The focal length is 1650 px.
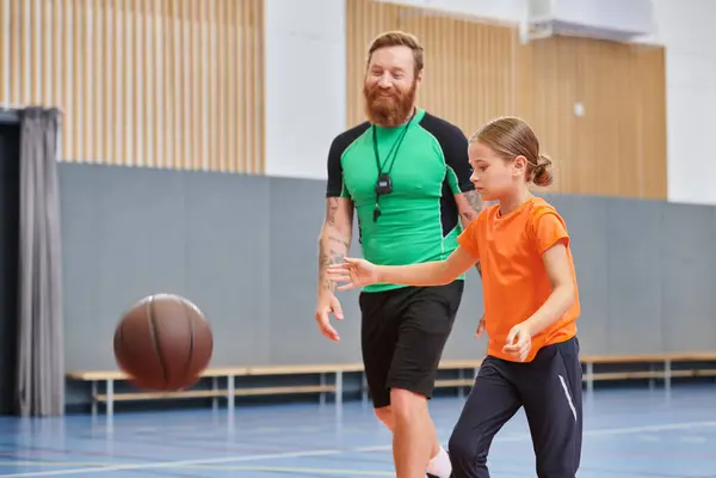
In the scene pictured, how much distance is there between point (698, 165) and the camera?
24733 mm

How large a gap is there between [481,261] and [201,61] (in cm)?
1343

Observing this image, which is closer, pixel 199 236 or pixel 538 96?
pixel 199 236

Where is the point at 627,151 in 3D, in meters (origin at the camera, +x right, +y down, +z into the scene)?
(3.88, -1.26, 23.76)

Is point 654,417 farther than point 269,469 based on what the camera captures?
Yes

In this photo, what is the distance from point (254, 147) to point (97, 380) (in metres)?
3.42

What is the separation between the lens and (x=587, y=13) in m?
22.3

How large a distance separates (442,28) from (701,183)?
18.9 ft

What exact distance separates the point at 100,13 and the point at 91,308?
3.15 m

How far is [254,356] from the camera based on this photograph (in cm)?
1901

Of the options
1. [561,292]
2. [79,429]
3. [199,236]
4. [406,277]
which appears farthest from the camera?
[199,236]

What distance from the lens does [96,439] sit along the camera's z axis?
13.3m

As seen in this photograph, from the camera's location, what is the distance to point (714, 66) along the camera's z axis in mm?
24826

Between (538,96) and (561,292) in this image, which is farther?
(538,96)

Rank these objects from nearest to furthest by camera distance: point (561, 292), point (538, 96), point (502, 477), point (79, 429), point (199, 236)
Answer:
1. point (561, 292)
2. point (502, 477)
3. point (79, 429)
4. point (199, 236)
5. point (538, 96)

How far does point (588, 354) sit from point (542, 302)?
1780cm

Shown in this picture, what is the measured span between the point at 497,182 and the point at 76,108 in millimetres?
12603

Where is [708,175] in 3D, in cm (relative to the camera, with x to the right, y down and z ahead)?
(529, -96, 2492)

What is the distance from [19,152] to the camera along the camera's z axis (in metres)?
17.0

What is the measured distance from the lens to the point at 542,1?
22.0 m

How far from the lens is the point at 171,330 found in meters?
7.79

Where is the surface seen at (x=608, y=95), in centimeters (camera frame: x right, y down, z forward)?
(356, -205, 2351)

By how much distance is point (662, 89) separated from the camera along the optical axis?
2404 centimetres
